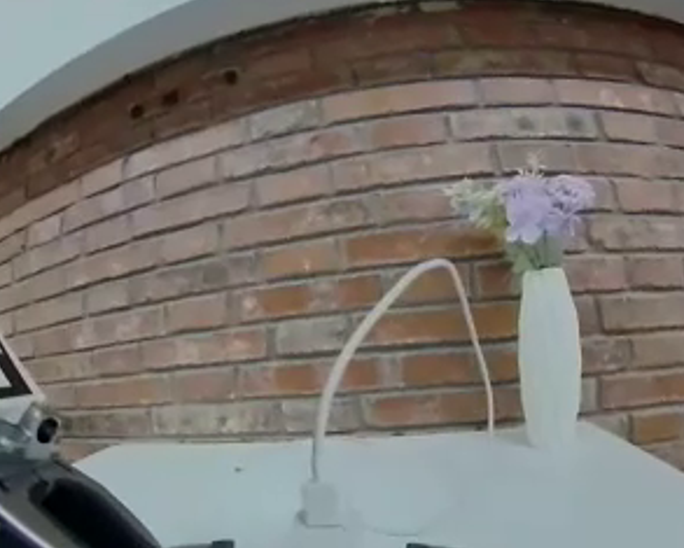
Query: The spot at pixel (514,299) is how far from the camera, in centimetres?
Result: 49.3
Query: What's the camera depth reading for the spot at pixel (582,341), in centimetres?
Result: 47.0
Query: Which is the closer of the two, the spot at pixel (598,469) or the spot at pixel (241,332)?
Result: spot at pixel (598,469)
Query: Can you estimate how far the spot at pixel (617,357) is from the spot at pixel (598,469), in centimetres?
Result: 23.9
